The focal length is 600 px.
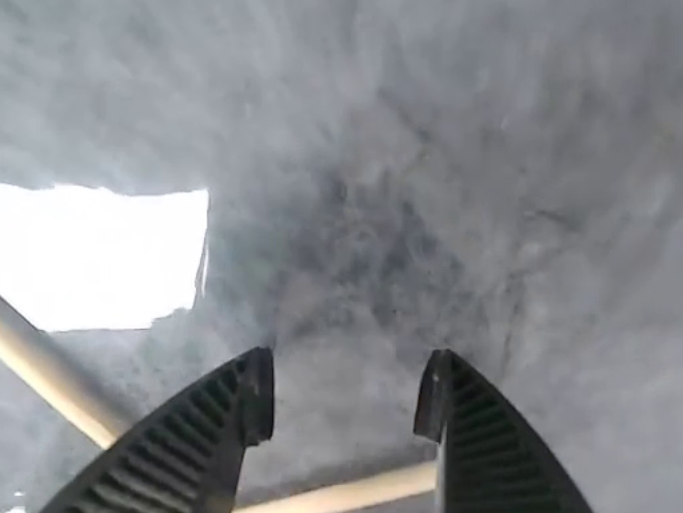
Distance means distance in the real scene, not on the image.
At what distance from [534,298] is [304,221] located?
0.161 ft

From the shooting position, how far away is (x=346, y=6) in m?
0.10

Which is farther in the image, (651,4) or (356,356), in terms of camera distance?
(356,356)

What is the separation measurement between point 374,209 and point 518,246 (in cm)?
2.9

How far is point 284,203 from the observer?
115 millimetres

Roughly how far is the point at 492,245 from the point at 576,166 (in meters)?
0.02

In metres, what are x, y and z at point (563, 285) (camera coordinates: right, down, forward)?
(0.044, 0.006, 0.122)

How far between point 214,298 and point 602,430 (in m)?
0.09

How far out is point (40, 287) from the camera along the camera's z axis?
120mm

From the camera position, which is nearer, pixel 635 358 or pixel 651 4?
pixel 651 4

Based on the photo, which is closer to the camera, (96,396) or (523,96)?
(523,96)

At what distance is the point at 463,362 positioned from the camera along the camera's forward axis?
12.1cm

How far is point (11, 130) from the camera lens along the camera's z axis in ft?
0.36

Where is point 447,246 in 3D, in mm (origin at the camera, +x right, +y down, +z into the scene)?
(21, -2, 119)

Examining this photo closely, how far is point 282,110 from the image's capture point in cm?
10.8

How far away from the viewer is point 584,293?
0.12 meters

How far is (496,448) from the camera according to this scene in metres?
0.10

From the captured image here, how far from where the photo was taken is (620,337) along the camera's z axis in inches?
4.97

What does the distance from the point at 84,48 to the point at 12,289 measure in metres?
0.05

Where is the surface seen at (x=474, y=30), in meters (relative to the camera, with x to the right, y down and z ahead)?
(0.022, -0.038, 0.104)

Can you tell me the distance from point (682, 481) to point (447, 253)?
8.1 cm
